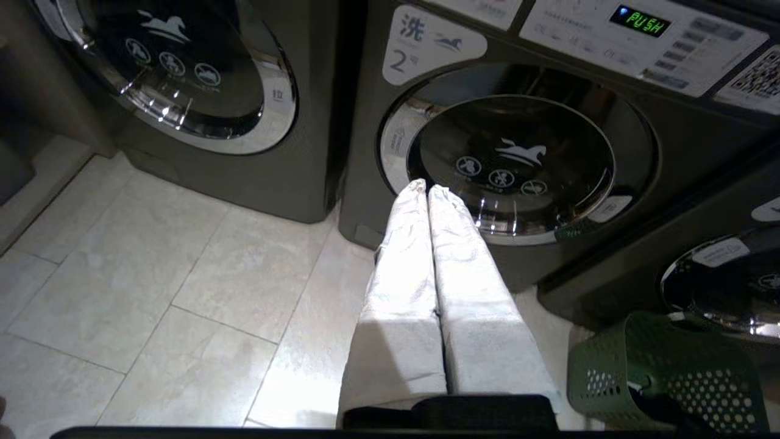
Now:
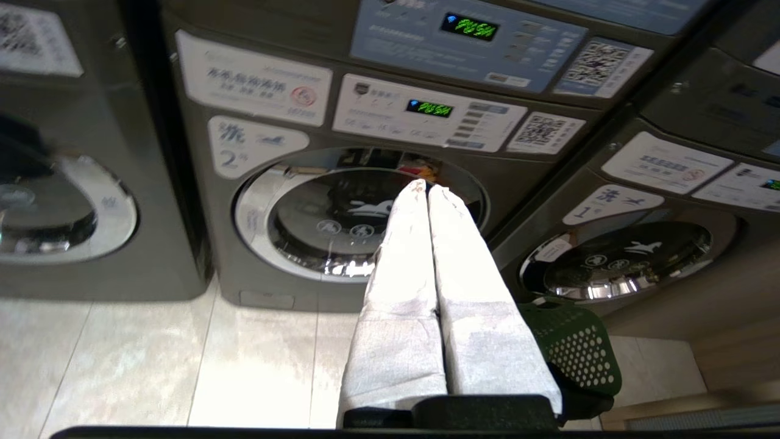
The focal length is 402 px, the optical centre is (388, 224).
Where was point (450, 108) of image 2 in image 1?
[664, 24]
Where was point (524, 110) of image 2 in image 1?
[763, 38]
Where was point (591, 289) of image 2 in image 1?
[754, 322]
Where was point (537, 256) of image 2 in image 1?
[695, 257]
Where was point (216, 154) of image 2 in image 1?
[389, 52]
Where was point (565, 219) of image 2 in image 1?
[756, 212]
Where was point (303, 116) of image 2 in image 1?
[492, 15]
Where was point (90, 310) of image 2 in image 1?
[229, 210]
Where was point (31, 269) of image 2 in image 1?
[194, 151]
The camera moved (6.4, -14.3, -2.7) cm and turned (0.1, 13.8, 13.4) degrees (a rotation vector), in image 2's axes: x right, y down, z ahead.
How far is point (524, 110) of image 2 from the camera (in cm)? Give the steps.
Same point in image 1: (763, 38)
Lens distortion: small
With the camera's turn undone = (763, 38) rotated by (-0.1, -13.8, -13.4) degrees = (571, 8)
Parallax in y = 8 - 110 = -102 px
Pixels from centre = 8 - 224 = -216 px
Depth = (focal length * move down - pixels from centre * move ahead) / parallax = (402 * (-14.3) - (-216) * (-2.7)) / (-102) = (-5748.6 - 583.2) / (-102) = -6331.8 / (-102) = 62.1 cm
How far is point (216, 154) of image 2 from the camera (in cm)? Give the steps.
Same point in image 1: (389, 52)
Lens distortion: small
With the camera's turn undone = (389, 52) rotated by (-0.1, -13.8, -13.4) degrees = (249, 62)
Parallax in y = 62 - 154 = -92 px
Pixels from centre = 62 - 224 = -162 px
Depth = (focal length * move down - pixels from centre * move ahead) / parallax = (402 * (-14.3) - (-162) * (-2.7)) / (-92) = (-5748.6 - 437.4) / (-92) = -6186 / (-92) = 67.2 cm
